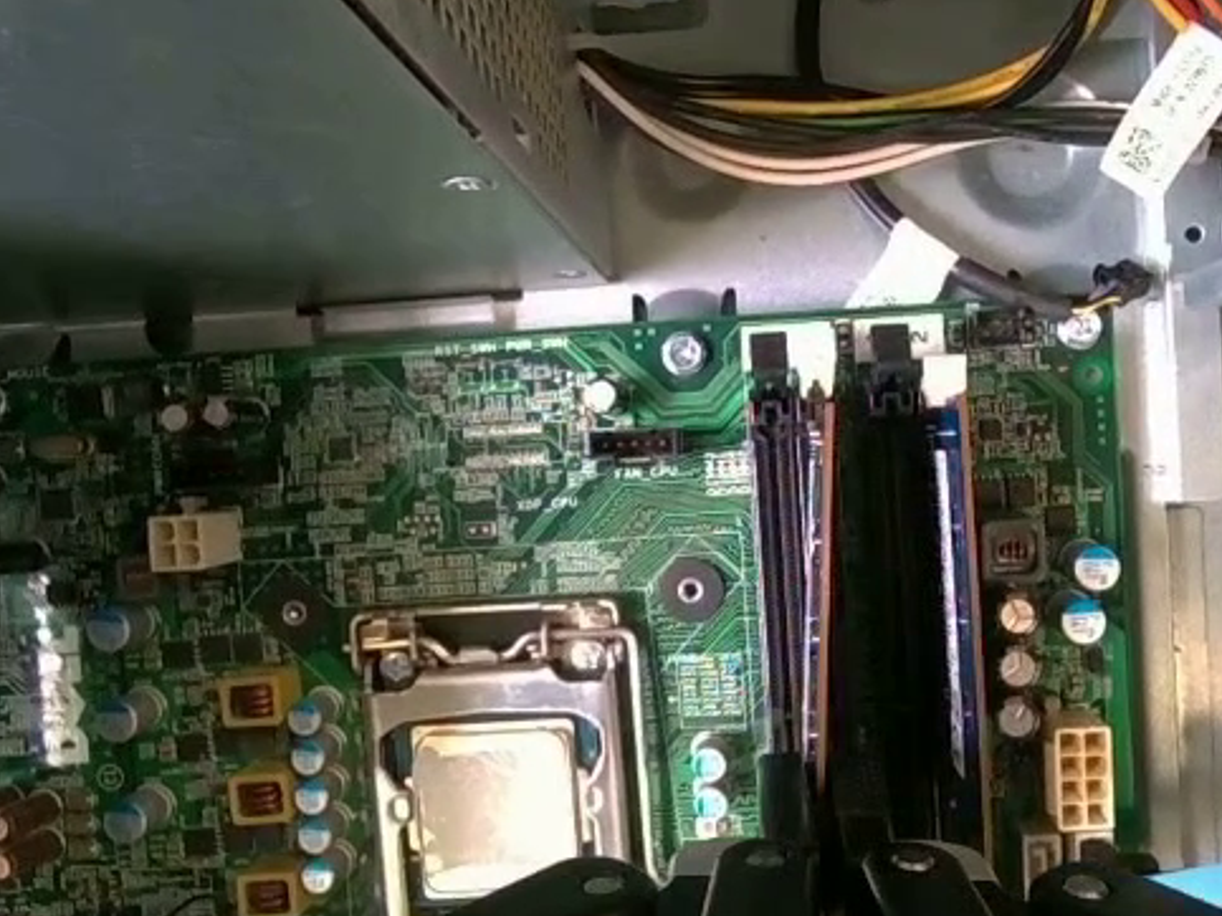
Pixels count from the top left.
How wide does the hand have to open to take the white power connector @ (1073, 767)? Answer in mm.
12 mm.
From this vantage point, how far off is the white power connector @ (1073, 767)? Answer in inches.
6.9 in.
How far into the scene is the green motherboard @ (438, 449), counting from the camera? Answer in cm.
18.6 cm.
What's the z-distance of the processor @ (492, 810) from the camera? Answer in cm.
18.4 cm.
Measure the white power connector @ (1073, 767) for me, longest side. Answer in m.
0.021 m.
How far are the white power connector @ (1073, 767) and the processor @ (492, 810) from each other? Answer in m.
0.105 m.
